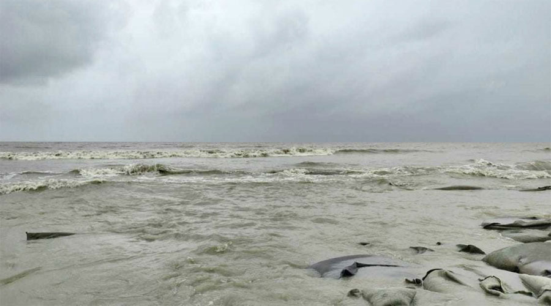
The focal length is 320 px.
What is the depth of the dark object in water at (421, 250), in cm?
429.5
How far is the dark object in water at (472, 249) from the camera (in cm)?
419.9
